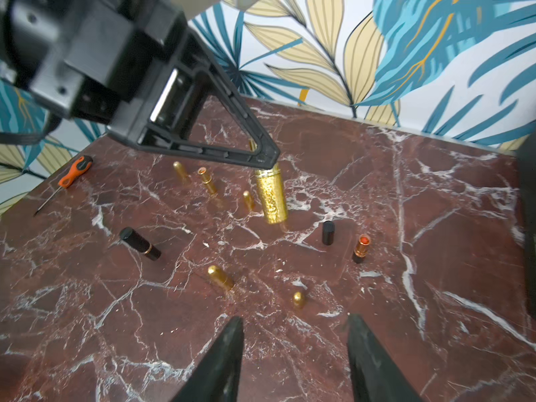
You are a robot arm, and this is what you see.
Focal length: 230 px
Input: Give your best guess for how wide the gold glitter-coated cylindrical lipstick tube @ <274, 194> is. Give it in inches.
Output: 0.7 in
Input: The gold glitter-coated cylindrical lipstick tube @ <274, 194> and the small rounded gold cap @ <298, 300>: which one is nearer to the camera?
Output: That's the gold glitter-coated cylindrical lipstick tube.
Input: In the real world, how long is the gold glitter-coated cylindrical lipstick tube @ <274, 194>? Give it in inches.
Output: Roughly 1.6 in.
